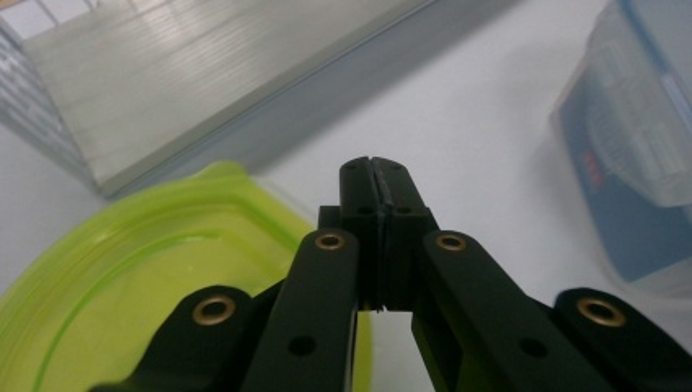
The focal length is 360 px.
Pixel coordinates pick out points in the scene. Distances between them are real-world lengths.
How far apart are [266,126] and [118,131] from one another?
0.079 metres

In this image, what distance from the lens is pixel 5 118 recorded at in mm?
174

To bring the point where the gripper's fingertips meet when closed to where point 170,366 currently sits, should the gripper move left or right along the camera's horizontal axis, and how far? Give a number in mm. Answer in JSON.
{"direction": "left", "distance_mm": 35}

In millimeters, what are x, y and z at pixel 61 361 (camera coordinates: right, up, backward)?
(-108, -63, -134)

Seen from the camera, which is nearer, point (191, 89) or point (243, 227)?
point (243, 227)

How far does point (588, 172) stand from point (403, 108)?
0.324 ft

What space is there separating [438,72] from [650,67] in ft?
0.378

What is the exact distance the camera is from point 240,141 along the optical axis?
202 millimetres

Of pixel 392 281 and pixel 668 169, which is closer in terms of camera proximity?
pixel 392 281

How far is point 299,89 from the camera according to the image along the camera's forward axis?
219 mm

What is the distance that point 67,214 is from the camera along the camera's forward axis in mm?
185

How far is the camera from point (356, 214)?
0.290 feet

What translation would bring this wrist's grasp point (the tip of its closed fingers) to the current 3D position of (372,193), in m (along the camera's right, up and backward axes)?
(-0.002, 0.003, 0.013)

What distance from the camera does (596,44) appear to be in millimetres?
140

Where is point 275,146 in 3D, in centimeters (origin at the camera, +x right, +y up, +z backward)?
(-4.0, 2.8, -19.9)

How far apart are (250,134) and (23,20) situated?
0.225 m

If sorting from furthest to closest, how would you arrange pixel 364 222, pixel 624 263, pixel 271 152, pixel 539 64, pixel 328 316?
1. pixel 539 64
2. pixel 271 152
3. pixel 624 263
4. pixel 364 222
5. pixel 328 316

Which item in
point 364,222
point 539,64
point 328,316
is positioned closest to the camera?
point 328,316

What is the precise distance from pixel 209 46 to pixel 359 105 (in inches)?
4.07

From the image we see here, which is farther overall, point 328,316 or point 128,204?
point 128,204

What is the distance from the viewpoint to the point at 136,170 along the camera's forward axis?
0.183 meters

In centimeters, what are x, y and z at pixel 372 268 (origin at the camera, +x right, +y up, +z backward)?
(0.7, -1.8, -8.8)

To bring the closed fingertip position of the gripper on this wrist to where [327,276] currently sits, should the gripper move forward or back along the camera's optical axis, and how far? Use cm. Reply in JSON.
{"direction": "back", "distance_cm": 4.4}

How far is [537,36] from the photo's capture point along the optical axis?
23.1cm

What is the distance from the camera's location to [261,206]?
171mm

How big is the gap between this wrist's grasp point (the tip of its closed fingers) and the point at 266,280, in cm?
7.3

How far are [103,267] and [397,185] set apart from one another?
0.468ft
